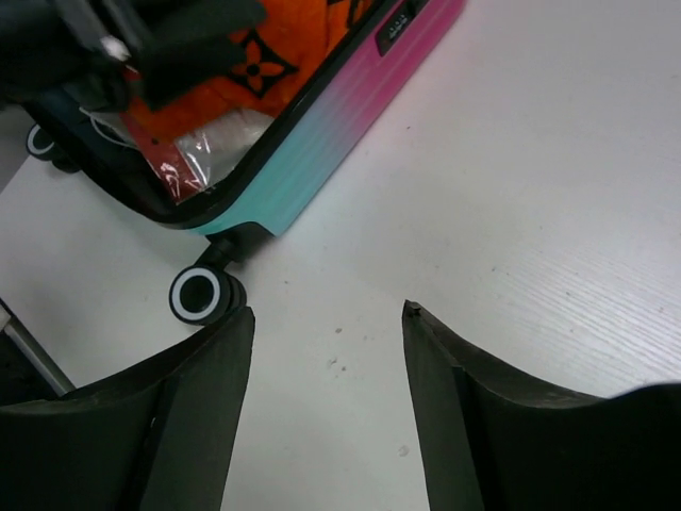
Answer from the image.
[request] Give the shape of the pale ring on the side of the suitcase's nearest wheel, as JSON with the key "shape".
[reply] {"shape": "circular"}
[request] Give the 3D distance separating the spot at column 70, row 284 and the spot at column 430, row 330. Answer in inches.
[reply] 19.4
[request] Is the spot at column 414, row 249 or the spot at column 430, row 330 the nearer one?
[reply] spot at column 430, row 330
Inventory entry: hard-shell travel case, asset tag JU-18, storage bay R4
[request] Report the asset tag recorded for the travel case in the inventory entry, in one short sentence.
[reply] The asset tag is JU-18.
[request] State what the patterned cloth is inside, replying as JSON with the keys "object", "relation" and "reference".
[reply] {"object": "patterned cloth", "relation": "in", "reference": "open suitcase"}
[request] How far into the scene is the luggage at column 352, row 96, counting from the camera, in inches?
[reply] 13.4
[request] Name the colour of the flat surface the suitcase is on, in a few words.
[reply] White or pale grey
